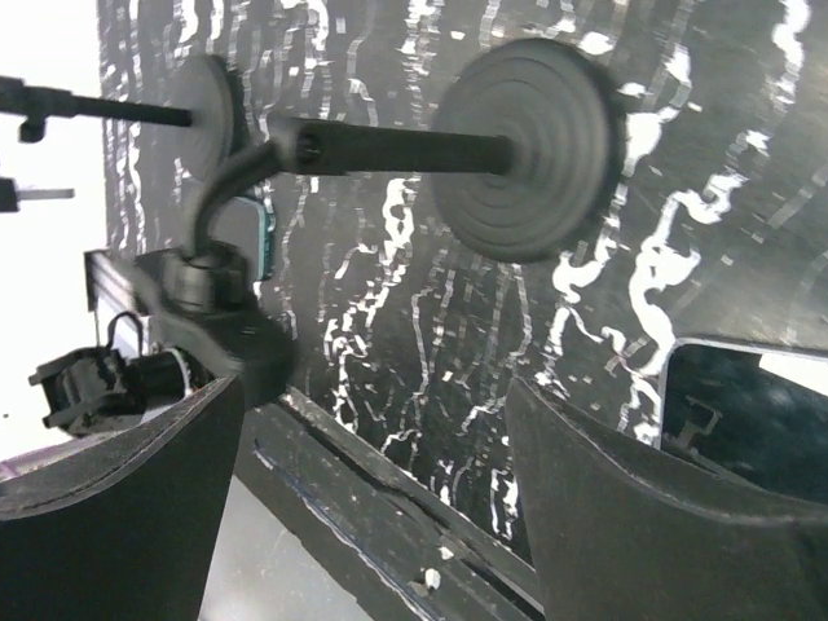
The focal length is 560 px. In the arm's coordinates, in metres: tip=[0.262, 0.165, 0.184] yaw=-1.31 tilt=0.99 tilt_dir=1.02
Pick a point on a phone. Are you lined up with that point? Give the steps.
Phone: pixel (804, 423)
Where the gripper would land if lowered straight down: (640, 305)
Offset right in the image ≈ 0.070 m
Offset up in the image ≈ -0.039 m
Image right, in the arm's axes = (cos(yaw), sin(yaw)) = (cos(-1.31), sin(-1.31)) = (0.258, -0.966)
Image up, in the arm's axes = (-sin(yaw), cos(yaw)) = (0.966, 0.258)
Move = offset right · image right + offset up · image up = 0.070 · (0.258, -0.966) + (-0.039) · (0.966, 0.258) = (-0.020, -0.078) m
Goal = tip + move = (0.262, 0.165) + (-0.020, -0.078) = (0.242, 0.087) m
Length of the move = √((-0.020)² + (-0.078)²) = 0.081 m
Lined up (within 0.02 m)? 0.081 ≥ 0.02, so no
